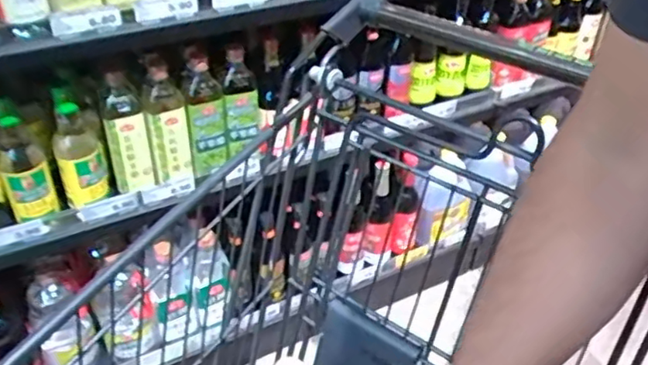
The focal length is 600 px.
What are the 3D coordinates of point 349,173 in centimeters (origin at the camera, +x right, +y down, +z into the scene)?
(5.0, -1.8, 118.9)

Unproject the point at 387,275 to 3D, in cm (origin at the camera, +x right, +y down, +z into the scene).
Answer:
(14.7, 21.5, 140.9)

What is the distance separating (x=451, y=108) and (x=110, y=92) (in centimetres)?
68.1

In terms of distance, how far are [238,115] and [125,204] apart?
236 mm

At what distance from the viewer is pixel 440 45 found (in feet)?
3.874

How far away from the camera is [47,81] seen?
848 mm

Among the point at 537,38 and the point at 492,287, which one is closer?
the point at 492,287

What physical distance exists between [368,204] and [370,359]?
25.80 inches

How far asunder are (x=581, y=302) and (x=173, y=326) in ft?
3.023

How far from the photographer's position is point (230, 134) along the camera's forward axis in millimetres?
1025

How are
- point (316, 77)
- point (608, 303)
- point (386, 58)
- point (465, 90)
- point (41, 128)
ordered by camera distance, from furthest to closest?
point (465, 90)
point (386, 58)
point (41, 128)
point (316, 77)
point (608, 303)

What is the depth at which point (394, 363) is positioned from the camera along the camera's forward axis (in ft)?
2.042

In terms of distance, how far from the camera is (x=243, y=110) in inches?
39.94

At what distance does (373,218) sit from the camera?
4.300 feet

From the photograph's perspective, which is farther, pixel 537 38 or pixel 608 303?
pixel 537 38

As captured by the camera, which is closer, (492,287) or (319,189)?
(492,287)

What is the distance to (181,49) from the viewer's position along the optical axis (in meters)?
0.897

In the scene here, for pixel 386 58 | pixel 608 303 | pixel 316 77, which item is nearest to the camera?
pixel 608 303

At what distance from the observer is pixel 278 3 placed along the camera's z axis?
0.924m

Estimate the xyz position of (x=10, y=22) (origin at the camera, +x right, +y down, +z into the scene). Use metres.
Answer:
(-0.399, -0.204, 0.759)

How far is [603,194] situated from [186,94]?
2.407ft

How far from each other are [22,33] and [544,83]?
3.438 feet

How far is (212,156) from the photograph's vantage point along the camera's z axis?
3.363 feet
